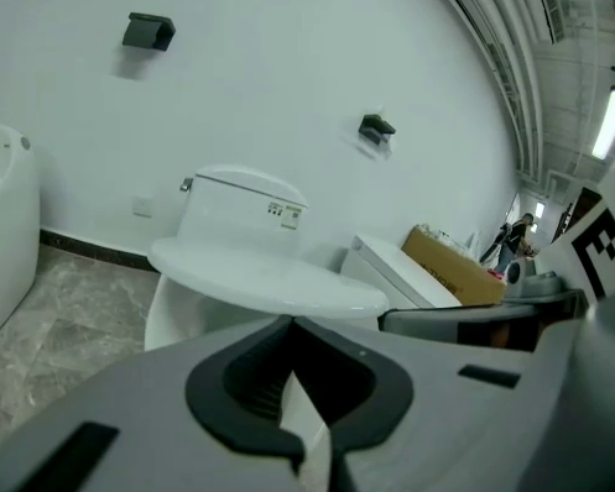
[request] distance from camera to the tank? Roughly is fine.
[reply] 53cm
